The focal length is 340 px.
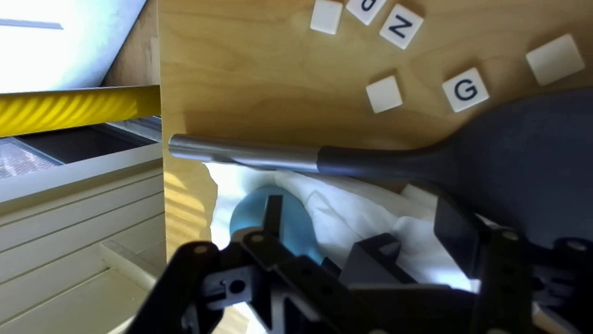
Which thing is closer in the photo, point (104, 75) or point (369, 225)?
point (369, 225)

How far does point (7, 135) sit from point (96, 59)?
1137mm

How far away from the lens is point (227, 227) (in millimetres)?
299

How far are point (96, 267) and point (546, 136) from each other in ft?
2.070

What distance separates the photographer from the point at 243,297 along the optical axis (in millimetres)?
118

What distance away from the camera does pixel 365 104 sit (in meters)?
0.231

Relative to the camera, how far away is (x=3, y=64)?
122.5cm

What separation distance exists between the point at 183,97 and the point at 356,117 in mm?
167

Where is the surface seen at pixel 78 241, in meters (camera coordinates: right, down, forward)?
(-0.401, 0.132, 0.621)

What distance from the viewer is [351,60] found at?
0.744ft

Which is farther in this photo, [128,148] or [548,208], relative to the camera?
[128,148]

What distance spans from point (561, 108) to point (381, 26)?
10.7 cm

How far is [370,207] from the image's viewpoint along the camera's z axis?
0.224 m

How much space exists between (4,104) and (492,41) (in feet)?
1.969

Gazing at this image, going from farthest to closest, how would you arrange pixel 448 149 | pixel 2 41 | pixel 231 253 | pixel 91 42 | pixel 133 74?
pixel 133 74
pixel 91 42
pixel 2 41
pixel 448 149
pixel 231 253

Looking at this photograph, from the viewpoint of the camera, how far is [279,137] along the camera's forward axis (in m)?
0.272

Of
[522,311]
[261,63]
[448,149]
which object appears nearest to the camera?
[522,311]

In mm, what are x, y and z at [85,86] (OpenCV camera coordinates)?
(-994, -387, 1587)

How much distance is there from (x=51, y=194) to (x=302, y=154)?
0.760 m

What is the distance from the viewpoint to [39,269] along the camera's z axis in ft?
1.803

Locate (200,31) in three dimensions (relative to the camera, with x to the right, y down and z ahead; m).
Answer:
(-0.080, -0.113, 0.279)

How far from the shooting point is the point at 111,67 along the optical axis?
1565 mm

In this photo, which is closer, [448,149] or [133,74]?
[448,149]
